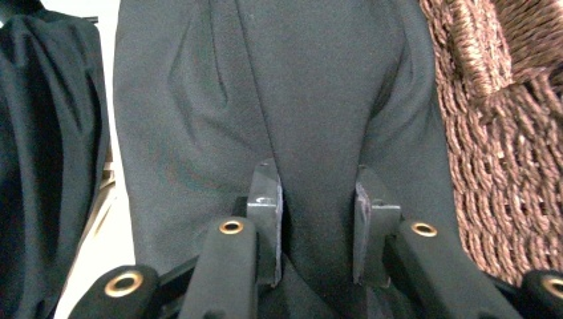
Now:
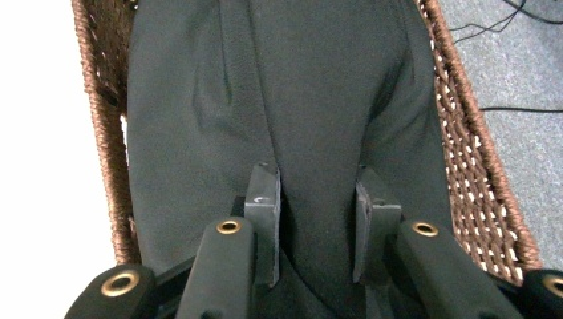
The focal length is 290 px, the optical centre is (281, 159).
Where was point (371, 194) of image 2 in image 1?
on the gripper
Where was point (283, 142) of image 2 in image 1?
moved
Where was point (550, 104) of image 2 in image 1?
out of view
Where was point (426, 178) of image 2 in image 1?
moved
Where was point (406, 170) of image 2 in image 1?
moved
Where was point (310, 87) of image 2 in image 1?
moved
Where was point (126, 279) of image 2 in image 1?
on the gripper
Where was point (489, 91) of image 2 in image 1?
out of view
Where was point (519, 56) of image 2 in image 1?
out of view
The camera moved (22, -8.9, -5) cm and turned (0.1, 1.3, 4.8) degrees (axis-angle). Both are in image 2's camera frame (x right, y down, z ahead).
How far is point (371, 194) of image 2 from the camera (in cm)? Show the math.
Match in image 1: it moves with the camera, so can't triangulate
Depth by eye ≈ 7.7 cm
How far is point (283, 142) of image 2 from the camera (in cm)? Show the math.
Match in image 1: it moved, so can't triangulate
Depth by eye ≈ 9.1 cm
